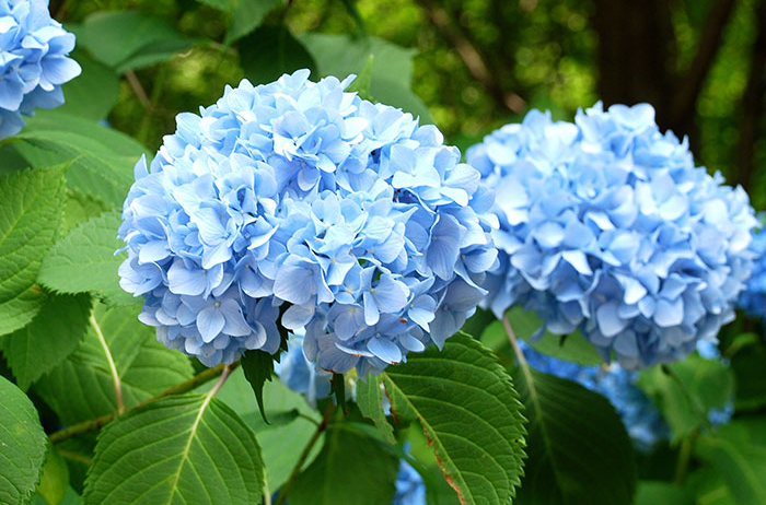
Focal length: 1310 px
[request] How far apart are the green stem at x=166, y=392 and the green leaf at x=97, y=372 in real space, point to point?
A. 15 cm
B. 9 cm
C. 26 cm
D. 44 cm
[reply] B
[request] Depth of the green stem at x=166, y=392 from the viewer?
A. 64 cm
B. 134 cm
C. 281 cm
[reply] A
[request] In this image, which is closer: the surface at x=502, y=176 or the surface at x=188, y=221?
A. the surface at x=502, y=176
B. the surface at x=188, y=221
[reply] B
[request] Could you estimate how far the green leaf at x=97, y=372 is from the camera?
A. 71 cm
B. 125 cm
[reply] A
[request] In three-dimensional space, how far apart are the surface at x=638, y=292 and the surface at x=188, y=221?
A. 27 cm
B. 13 cm
[reply] A
